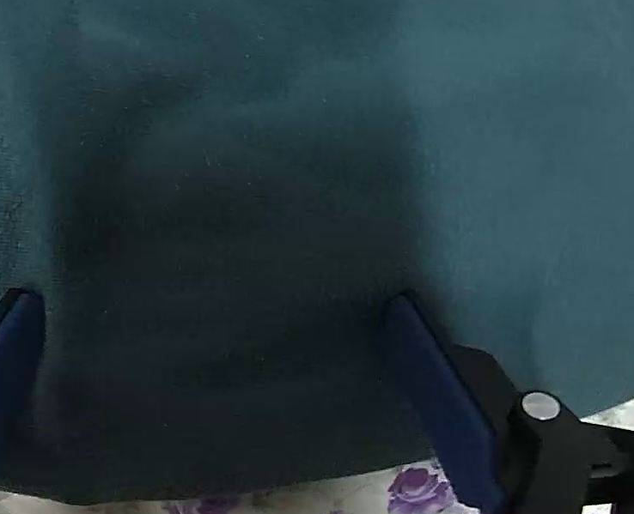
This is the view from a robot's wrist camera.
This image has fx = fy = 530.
Range to the spot at pixel (221, 131)?
(A) 8.6 inches
(B) 17.6 inches
(C) 4.2 inches
(D) 2.1 inches
C
Range to the spot at pixel (269, 156)?
(A) 9.1 inches
(B) 4.4 inches
B
Range to the spot at pixel (467, 447)?
(A) 5.1 inches
(B) 2.0 inches
(C) 3.2 inches
C
Range to the spot at pixel (210, 374)?
(A) 4.2 inches
(B) 2.5 inches
A
Range to the spot at pixel (245, 48)?
(A) 4.3 inches
(B) 13.2 inches
(C) 7.5 inches
A
Range to the spot at pixel (288, 216)?
(A) 2.8 inches
(B) 4.4 inches
B
If I'm looking through this camera, how far away is the spot at pixel (622, 414)?
(A) 5.9 inches
(B) 11.9 inches
(C) 23.7 inches
(D) 3.0 inches
A
Judging from the image, how far is the spot at pixel (245, 48) from the spot at pixel (288, 216)?
(A) 0.3 inches
(B) 0.7 inches
(C) 0.2 inches
(D) 1.5 inches
D
